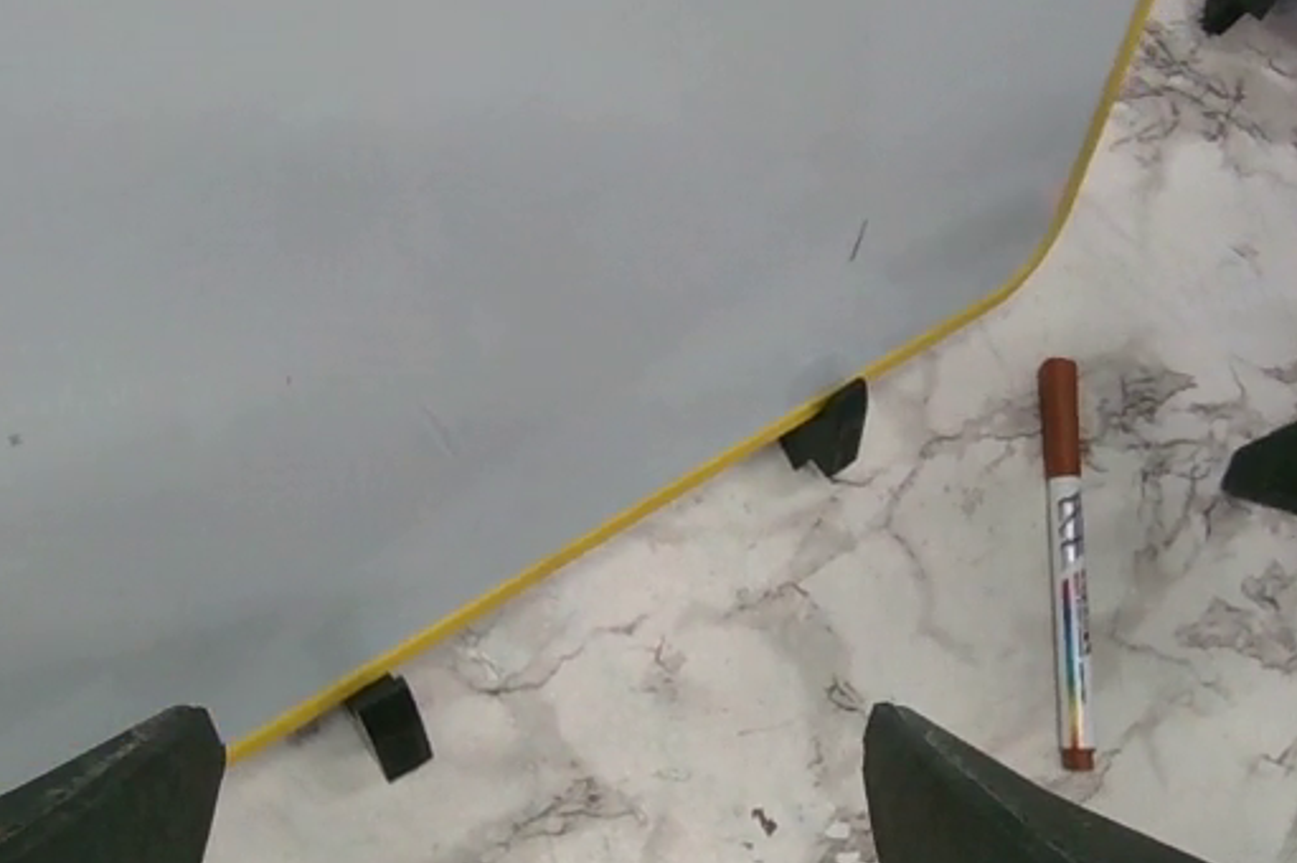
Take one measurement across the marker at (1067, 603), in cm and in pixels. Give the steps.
Physical span ≈ 14.0 cm
Edges: (1057, 358), (1075, 769)
Apparent span = √((1075 - 1057)² + (769 - 358)²) = 411 px
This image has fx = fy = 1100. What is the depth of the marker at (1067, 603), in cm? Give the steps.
Distance from the camera = focal length · physical span / apparent span = 1100 · 14.0 / 411 = 37.5 cm
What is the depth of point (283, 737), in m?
0.278
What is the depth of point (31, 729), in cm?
20.0
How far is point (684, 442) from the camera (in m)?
0.283
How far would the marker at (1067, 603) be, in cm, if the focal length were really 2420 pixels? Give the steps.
Distance from the camera = focal length · physical span / apparent span = 2420 · 14.0 / 411 = 82.4 cm
